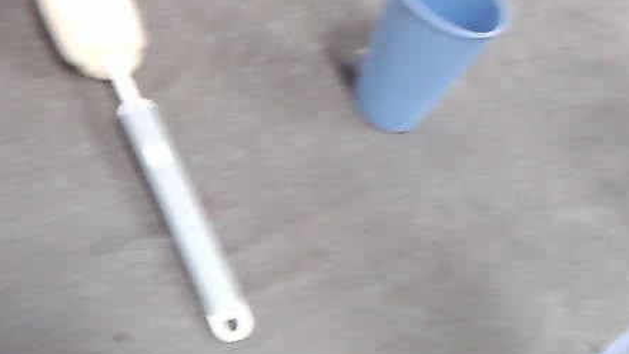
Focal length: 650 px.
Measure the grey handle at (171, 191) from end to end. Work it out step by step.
Physical span ≈ 16.2 cm
Edges: (129, 100), (239, 338)
Span in pixels = sqrt((239 - 129)^2 + (338 - 100)^2) = 262 px
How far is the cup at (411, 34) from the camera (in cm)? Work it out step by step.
Physical span ≈ 6.9 cm
Edges: (382, 9), (459, 77)
Span in pixels = sqrt((459 - 382)^2 + (77 - 9)^2) = 103 px
Depth = focal length * physical span / span in pixels = 650 * 6.9 / 103 = 43.5 cm
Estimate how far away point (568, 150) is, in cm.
55.4
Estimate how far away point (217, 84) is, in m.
0.454
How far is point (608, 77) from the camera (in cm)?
63.4
